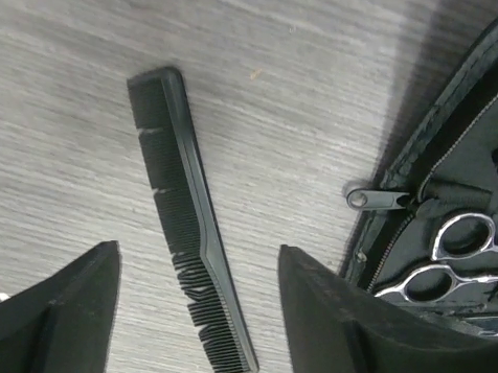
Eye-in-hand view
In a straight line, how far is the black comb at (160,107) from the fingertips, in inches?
I'd put it at 2.4 inches.

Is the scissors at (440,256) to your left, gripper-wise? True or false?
false

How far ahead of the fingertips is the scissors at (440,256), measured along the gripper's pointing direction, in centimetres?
The scissors at (440,256) is 2.9 centimetres ahead.

